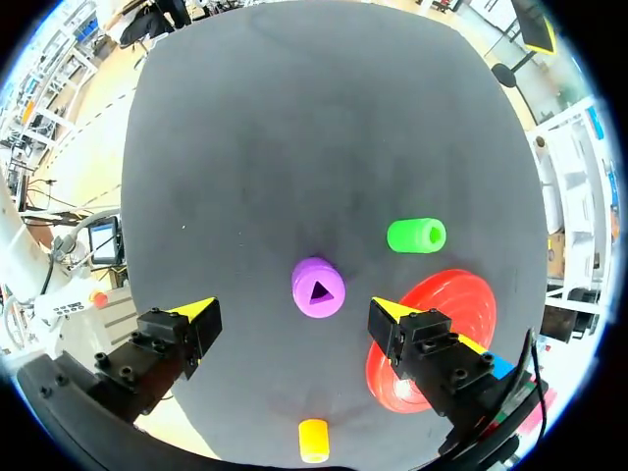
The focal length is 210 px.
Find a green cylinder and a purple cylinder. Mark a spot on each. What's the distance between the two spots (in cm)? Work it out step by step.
Green cylinder: pixel (410, 235), depth ≈ 13.1 cm
Purple cylinder: pixel (317, 284), depth ≈ 11.8 cm
Offset across the image ≈ 7.2 cm
Depth offset = 13.1 − 11.8 = 1.3 cm
Total distance = √(offset across the image² + depth offset²) = √(7.2² + 1.3²) = 7.3 cm
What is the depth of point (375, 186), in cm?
17.0
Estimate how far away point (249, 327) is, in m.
0.163
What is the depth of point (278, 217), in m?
0.168
